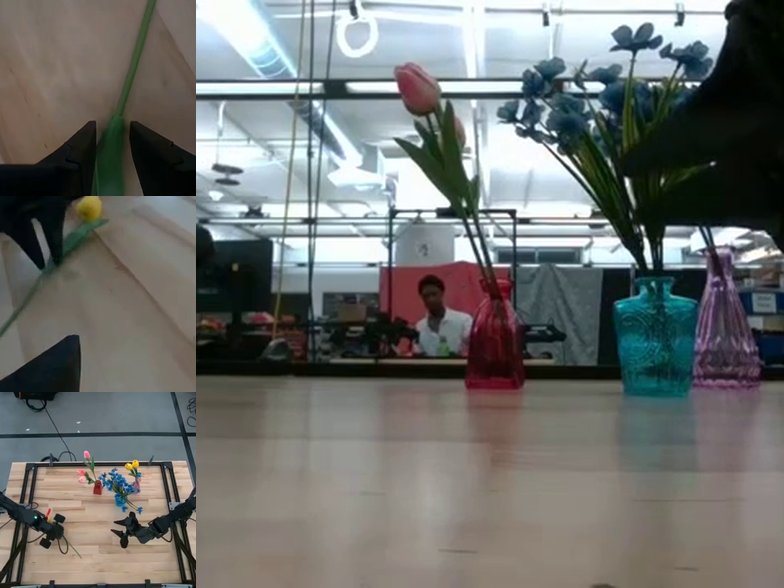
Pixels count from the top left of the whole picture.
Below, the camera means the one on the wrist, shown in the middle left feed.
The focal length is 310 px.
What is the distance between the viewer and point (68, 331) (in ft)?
1.005

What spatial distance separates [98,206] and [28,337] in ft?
0.802

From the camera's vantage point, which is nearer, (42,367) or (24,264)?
(42,367)

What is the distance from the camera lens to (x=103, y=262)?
14.94 inches

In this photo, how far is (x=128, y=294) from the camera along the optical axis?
321mm

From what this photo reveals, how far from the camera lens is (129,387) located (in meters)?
0.237

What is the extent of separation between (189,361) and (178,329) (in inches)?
1.36

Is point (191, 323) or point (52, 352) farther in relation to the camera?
point (191, 323)

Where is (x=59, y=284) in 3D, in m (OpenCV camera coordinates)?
(-0.044, -0.011, 0.373)

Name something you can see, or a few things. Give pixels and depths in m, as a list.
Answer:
- yellow tulip (89, 207): 0.462 m

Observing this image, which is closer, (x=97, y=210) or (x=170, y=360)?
(x=170, y=360)

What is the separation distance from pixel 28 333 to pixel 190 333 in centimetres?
16.3

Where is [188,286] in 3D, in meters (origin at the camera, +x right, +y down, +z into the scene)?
(0.091, -0.008, 0.302)

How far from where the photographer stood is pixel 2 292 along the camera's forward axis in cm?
39.9

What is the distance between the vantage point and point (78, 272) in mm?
382

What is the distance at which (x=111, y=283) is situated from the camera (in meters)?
0.343

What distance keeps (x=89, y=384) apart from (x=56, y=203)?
21.3cm

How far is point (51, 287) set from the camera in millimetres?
373
